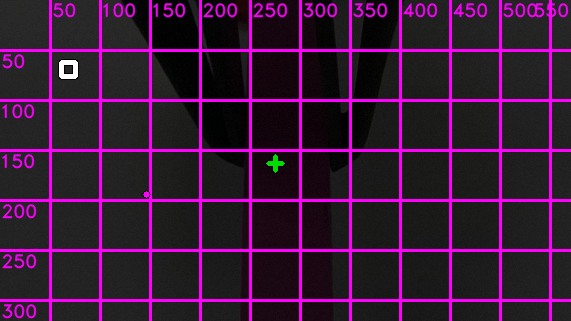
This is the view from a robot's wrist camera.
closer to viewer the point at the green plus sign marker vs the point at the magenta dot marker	point at the green plus sign marker
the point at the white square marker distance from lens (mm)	172
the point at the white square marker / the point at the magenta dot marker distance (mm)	53
